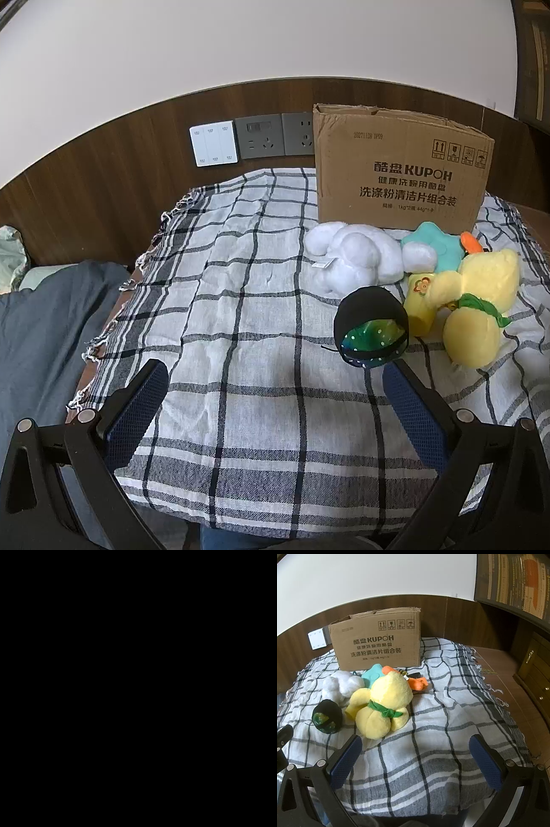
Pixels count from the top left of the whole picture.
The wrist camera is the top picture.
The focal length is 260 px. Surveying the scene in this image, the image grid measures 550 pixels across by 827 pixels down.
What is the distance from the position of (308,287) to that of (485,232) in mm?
303

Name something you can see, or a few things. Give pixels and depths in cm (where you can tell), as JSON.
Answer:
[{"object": "plaid cloth", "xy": [235, 296], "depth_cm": 26.3}, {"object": "white switch panel", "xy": [212, 143], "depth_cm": 44.3}, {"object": "white plush toy", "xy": [352, 256], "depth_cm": 21.3}, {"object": "teal star-shaped plush", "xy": [434, 245]}, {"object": "cardboard box", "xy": [401, 169], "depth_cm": 26.3}]

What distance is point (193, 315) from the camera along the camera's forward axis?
253 millimetres

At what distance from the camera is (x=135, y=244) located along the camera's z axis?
64.6 centimetres

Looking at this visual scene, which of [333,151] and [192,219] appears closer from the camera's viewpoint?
[333,151]

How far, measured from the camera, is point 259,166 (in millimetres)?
478

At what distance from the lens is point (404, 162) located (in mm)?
256

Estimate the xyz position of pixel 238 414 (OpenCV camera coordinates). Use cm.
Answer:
(-2.7, 10.5, 17.5)

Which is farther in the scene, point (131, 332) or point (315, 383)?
point (131, 332)

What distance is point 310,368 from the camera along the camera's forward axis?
0.653ft

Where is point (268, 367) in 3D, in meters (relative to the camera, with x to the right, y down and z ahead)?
(-0.005, 0.075, 0.203)

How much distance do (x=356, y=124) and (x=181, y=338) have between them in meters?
0.287

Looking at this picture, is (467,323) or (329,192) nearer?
(467,323)

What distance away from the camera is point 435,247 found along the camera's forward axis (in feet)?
0.781

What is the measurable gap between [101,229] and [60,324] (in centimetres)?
29.2

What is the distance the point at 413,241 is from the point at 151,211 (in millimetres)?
571

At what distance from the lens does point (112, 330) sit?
0.858ft

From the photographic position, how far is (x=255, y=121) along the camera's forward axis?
0.413m
